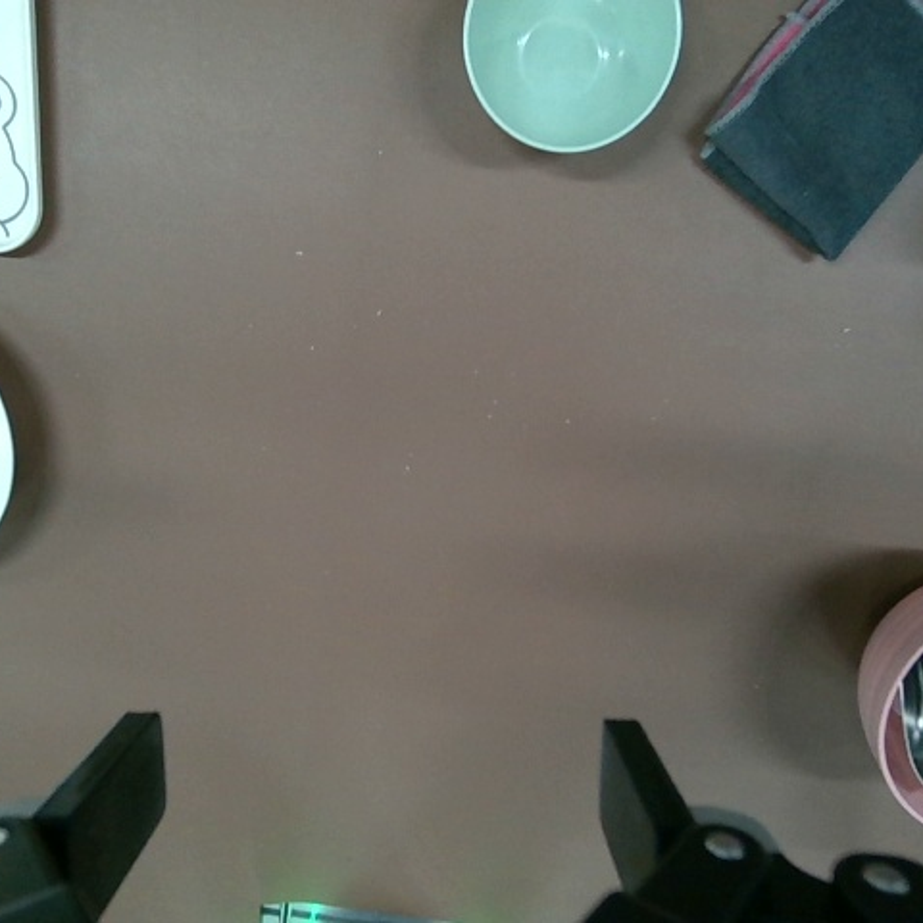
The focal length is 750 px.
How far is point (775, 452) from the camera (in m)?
0.524
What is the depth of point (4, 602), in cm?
57.4
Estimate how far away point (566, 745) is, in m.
0.596
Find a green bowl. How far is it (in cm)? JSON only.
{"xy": [568, 72], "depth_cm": 45.2}
